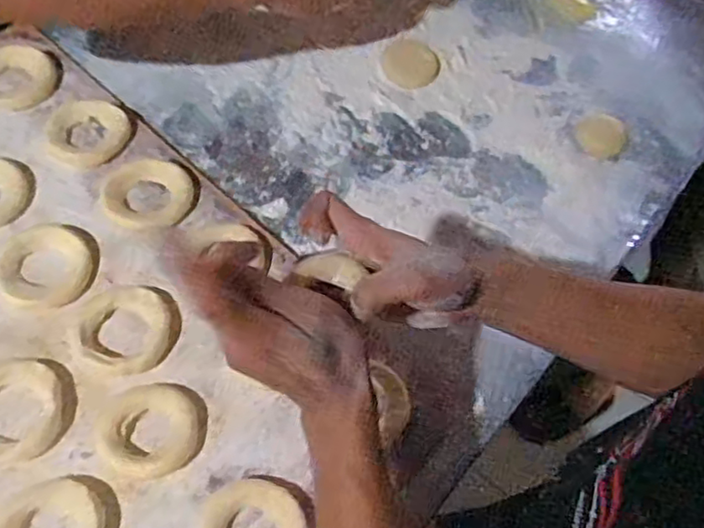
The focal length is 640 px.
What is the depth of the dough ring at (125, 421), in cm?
47.9
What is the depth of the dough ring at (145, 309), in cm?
51.8
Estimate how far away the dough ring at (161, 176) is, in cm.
58.7
